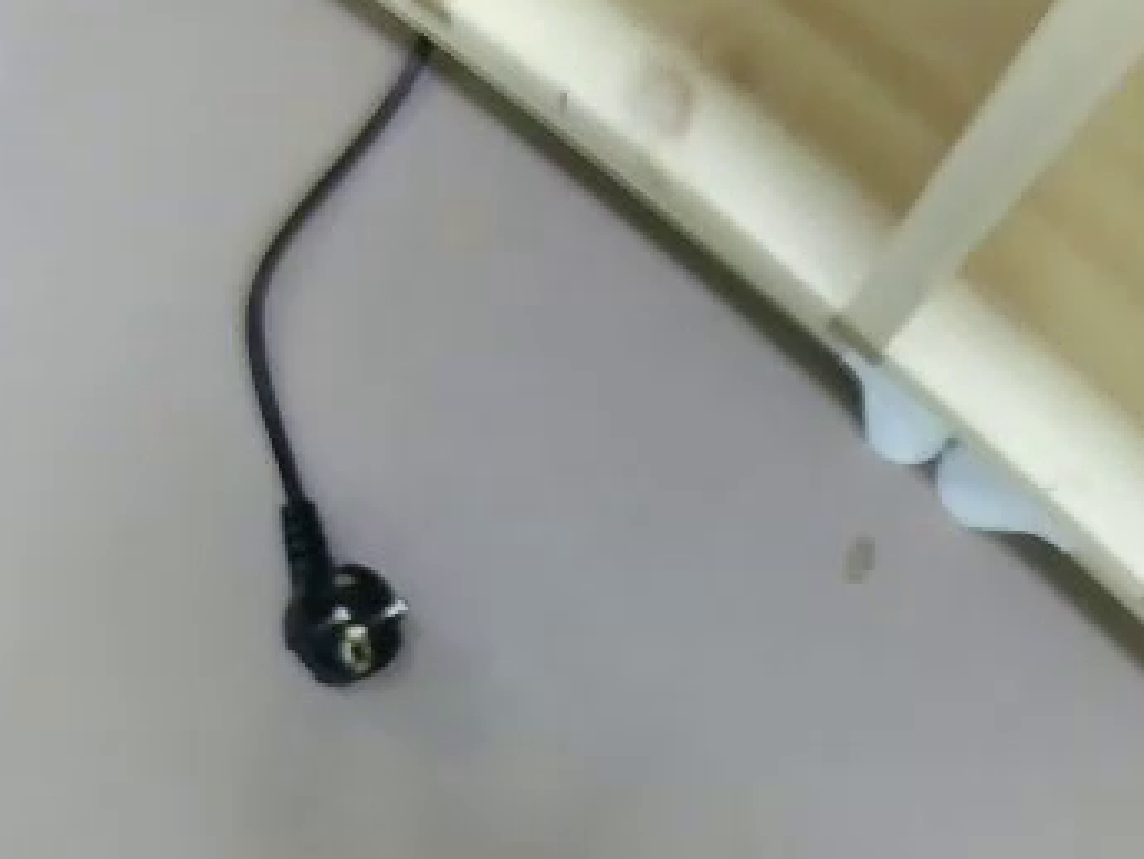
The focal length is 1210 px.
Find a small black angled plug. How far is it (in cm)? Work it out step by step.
Location: (346, 611)
Edges: (286, 633), (358, 564)
Span in the image = √((358 − 286)² + (633 − 564)²) = 100 px
Real span ≈ 3.2 cm
Distance from the camera = focal length × real span ÷ span in the image = 1210 × 3.2 ÷ 100 = 38.7 cm
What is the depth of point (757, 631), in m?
0.416
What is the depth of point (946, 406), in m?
0.366
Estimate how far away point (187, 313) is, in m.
0.402
